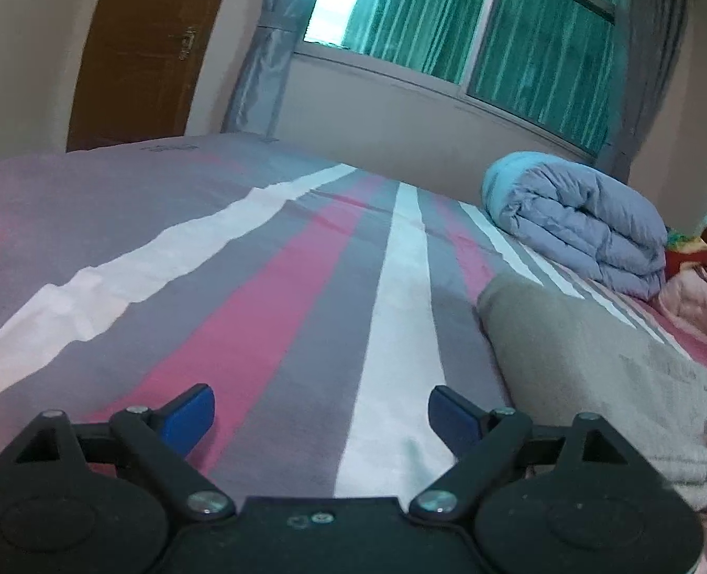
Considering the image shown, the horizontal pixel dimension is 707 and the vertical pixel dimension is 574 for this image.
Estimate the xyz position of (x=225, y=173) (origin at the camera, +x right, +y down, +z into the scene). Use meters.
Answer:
(-0.226, -0.205, 0.653)

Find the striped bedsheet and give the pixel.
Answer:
(249,309)

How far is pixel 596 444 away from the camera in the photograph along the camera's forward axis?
80 millimetres

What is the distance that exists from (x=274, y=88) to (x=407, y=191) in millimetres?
886

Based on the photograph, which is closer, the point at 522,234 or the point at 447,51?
the point at 522,234

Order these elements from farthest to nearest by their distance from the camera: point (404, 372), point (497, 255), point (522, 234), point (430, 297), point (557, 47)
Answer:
point (557, 47) → point (522, 234) → point (497, 255) → point (430, 297) → point (404, 372)

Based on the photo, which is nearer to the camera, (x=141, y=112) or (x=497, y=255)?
(x=497, y=255)

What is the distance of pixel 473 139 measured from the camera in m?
1.616

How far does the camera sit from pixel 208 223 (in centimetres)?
39.8

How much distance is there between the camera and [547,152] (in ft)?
5.262

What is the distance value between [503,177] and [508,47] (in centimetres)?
113.2

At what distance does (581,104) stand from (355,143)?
3.982ft

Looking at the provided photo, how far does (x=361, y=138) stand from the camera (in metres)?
1.654

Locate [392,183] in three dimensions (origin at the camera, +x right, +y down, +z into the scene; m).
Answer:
(0.118, -0.307, 1.137)

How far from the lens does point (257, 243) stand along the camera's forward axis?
15.06 inches

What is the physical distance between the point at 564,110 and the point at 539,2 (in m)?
0.618

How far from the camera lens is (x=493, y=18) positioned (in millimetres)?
1496

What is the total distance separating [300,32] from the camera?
146.1cm
